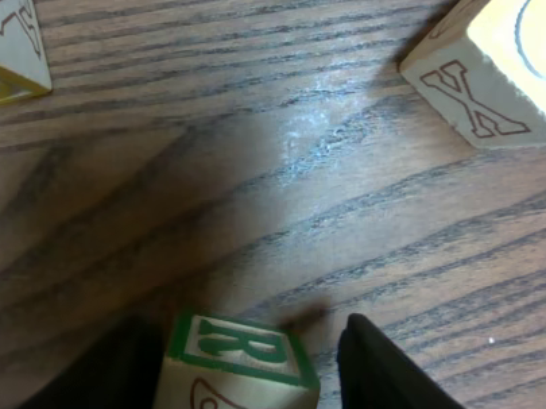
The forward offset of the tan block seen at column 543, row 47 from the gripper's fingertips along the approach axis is 0.4 in.
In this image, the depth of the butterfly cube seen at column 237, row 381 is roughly 3.0 in.
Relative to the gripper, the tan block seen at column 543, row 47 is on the right.
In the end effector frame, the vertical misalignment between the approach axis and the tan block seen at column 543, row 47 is 2.4 in up.
